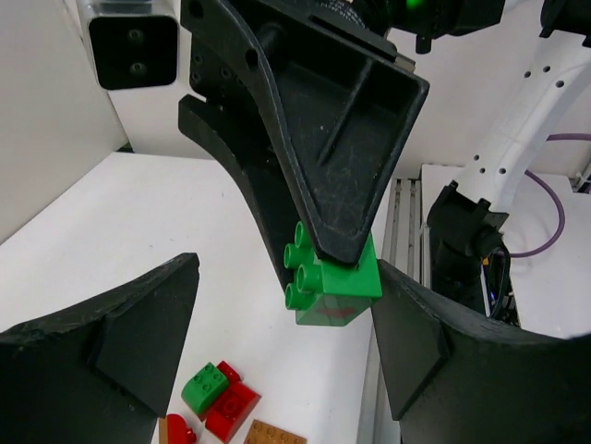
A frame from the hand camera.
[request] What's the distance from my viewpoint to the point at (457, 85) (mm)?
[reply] Estimated at 649 millimetres.
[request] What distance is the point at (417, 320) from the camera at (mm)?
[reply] I'd estimate 89 millimetres.
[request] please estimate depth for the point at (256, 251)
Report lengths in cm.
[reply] 61.8 centimetres or so.
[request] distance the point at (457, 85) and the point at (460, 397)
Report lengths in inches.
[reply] About 27.5 inches, straight-line.
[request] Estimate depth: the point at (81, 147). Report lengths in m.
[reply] 0.830 metres from the camera.
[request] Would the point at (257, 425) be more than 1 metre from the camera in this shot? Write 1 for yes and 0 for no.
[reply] 0
